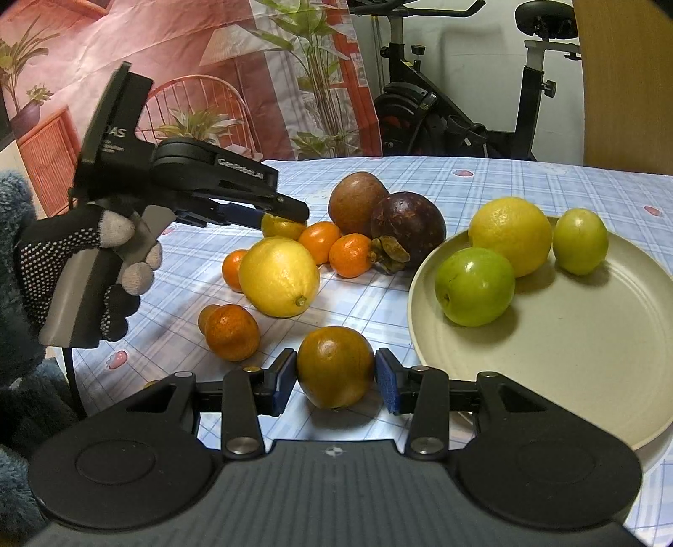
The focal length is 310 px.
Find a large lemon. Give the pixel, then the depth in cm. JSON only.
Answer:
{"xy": [280, 276], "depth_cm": 20.2}

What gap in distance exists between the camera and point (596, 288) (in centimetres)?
16.6

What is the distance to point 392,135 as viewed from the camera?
49.17 inches

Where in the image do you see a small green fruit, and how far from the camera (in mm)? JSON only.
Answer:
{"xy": [581, 240], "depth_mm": 164}

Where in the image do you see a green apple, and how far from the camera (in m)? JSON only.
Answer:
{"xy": [475, 286], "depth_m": 0.156}

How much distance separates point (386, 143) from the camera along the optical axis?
1295 millimetres

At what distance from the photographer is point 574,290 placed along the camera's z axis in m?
0.172

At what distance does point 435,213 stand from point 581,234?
109 millimetres

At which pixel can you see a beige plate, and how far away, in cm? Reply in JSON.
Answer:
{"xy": [568, 358], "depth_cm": 13.8}

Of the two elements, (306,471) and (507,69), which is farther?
(507,69)

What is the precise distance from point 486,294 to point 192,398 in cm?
14.5

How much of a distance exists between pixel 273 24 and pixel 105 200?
3.390 ft

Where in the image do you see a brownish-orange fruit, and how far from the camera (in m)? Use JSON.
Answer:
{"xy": [335, 366], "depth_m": 0.125}

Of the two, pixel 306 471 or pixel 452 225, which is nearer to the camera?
pixel 306 471

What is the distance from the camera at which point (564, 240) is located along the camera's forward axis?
174 millimetres

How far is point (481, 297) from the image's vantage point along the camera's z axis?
0.509ft

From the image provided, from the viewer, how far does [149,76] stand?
66.9 cm

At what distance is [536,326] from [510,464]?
5.84 inches

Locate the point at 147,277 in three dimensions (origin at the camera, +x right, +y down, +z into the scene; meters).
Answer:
(-0.114, -0.001, 0.168)

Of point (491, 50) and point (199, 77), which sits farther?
point (491, 50)

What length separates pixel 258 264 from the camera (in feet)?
0.681

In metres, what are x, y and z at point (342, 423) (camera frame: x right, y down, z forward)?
(0.004, 0.076, 0.154)
